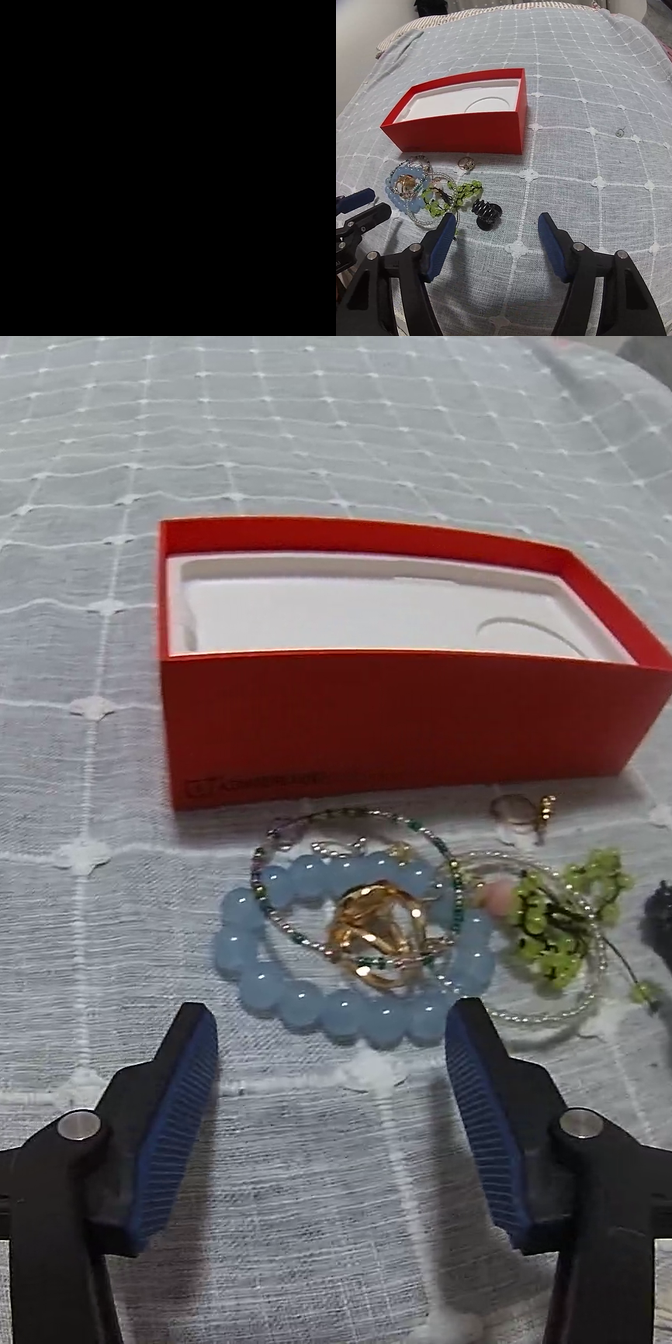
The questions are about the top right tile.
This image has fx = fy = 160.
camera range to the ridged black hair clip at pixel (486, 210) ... 0.128 m
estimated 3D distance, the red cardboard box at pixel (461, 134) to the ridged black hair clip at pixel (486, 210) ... 0.083 m
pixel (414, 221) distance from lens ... 0.146 m
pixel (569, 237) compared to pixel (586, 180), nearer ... pixel (569, 237)
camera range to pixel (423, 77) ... 0.359 m
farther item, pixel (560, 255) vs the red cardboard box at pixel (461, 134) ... the red cardboard box at pixel (461, 134)
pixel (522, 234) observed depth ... 0.128 m
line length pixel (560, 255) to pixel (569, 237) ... 0.016 m
